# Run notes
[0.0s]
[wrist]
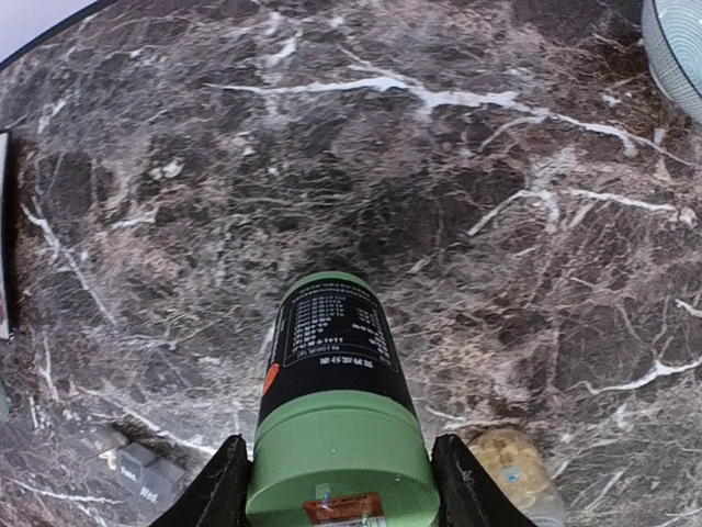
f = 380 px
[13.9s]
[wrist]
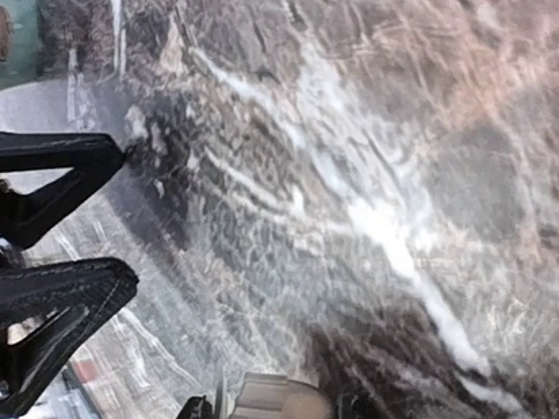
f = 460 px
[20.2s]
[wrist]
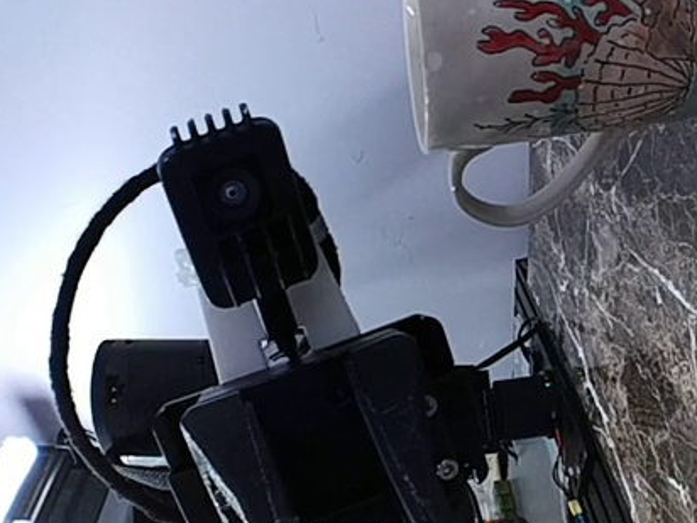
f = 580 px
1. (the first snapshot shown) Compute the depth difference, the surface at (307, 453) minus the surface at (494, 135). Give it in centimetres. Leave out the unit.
-11.9
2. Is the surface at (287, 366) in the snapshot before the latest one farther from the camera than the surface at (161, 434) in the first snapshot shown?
no
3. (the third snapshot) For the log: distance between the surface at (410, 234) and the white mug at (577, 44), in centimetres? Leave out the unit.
50.4
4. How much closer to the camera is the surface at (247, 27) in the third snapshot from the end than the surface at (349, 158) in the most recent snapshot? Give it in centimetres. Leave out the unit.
43.0
